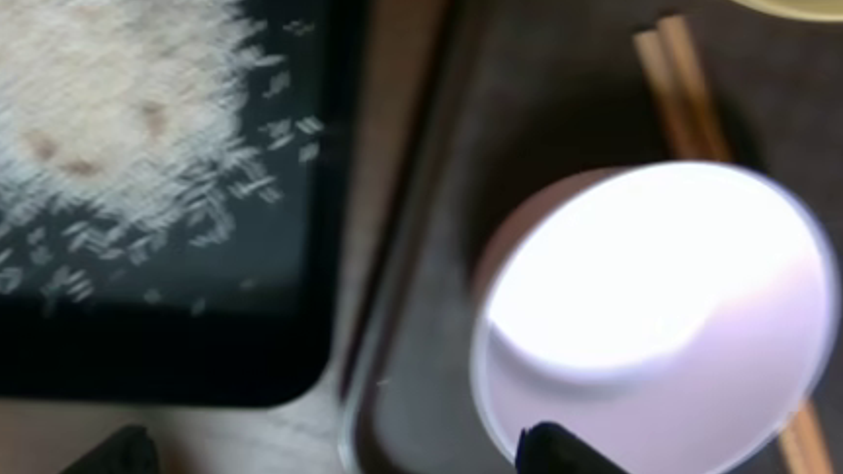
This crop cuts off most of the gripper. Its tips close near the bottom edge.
Input: Sideways, where's the white bowl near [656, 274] compared to the fingertips?
Output: right: 0.125 m
Input: fingertips to the black tray near [834, 92], forward component along the gripper's pointing direction only?
Output: ~0.163 m
Input: Sideways distance, fingertips to the black tray near [834, 92]?
Output: right: 0.187 m
Input: In the approach direction, what's the distance between the fingertips and the white bowl?
Output: ~0.143 m
Input: In camera terms, does the TCP go up or down to point at the black tray near [834, 92]?
Output: up
